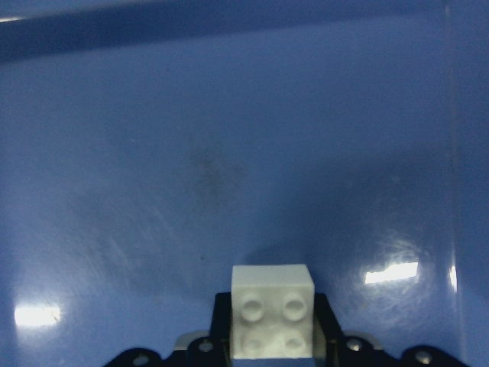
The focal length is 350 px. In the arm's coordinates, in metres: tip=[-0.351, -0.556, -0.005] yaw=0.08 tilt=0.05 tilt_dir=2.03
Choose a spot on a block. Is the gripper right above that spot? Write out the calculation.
Block: pixel (272, 296)
Spot straight below the gripper: (274, 312)
Gap right in the picture ≈ -0.001 m
Gap up in the picture ≈ 0.015 m
Picture right, in the arm's axes = (cos(yaw), sin(yaw)) = (cos(0.08), sin(0.08)) = (0.997, 0.080)
Picture up, in the arm's axes = (-sin(yaw), cos(yaw)) = (-0.080, 0.997)
Move = gap right * picture right + gap up * picture up = -0.001 * (0.997, 0.080) + 0.015 * (-0.080, 0.997) = (-0.002, 0.015) m
Target = tip + move = (-0.351, -0.556) + (-0.002, 0.015) = (-0.353, -0.541) m
Distance to move = sqrt((-0.002)^2 + 0.015^2) = 0.015 m
Lined up (within 0.02 m)? 0.015 < 0.02, so yes
